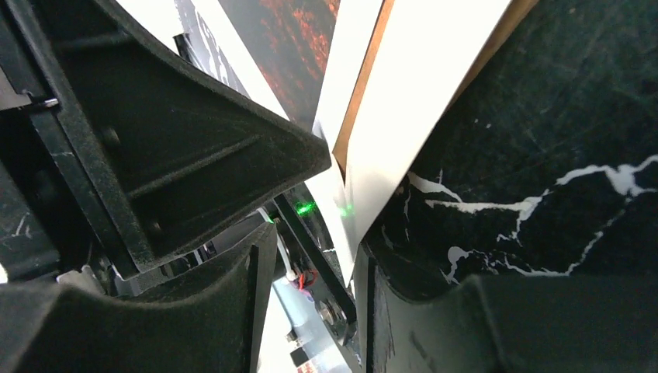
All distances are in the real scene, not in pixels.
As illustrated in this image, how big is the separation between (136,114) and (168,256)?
0.043 metres

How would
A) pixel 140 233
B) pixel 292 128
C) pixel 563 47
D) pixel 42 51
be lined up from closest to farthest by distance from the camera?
pixel 563 47 < pixel 42 51 < pixel 140 233 < pixel 292 128

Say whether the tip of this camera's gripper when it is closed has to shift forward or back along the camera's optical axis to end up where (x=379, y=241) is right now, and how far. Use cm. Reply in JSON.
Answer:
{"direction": "back", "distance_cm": 3.5}

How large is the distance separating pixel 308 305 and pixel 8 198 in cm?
32.3

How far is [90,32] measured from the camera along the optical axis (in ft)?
0.269

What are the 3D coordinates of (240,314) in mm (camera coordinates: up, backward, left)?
(-32, -86, 23)

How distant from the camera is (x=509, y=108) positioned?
0.064 meters

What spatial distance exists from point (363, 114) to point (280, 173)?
0.039m

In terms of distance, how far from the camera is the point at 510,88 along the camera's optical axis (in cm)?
6.2

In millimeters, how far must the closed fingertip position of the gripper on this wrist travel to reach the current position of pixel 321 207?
35

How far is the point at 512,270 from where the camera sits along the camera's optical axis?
8.0cm

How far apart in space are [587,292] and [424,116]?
5.6 cm

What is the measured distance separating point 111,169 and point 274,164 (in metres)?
0.053

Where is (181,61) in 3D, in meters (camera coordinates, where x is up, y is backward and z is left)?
(0.036, -0.095, 0.042)

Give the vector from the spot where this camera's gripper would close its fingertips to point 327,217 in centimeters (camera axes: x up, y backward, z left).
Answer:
(0.3, -3.2, -0.6)

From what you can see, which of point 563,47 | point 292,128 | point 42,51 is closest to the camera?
point 563,47

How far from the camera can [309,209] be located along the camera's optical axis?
21.9 cm

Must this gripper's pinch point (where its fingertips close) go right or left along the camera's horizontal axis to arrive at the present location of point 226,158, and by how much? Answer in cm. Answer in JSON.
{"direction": "left", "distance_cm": 2.7}

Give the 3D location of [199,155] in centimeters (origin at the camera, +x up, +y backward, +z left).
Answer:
(1.1, -10.8, 4.2)

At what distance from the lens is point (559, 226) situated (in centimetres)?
6.5

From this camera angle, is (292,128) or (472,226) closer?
(472,226)

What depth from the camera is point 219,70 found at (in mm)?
296

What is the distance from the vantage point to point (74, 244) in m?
0.087

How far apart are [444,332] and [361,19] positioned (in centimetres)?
8.0

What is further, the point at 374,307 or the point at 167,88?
the point at 167,88

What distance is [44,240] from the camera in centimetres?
8.0

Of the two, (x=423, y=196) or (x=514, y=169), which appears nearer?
(x=514, y=169)
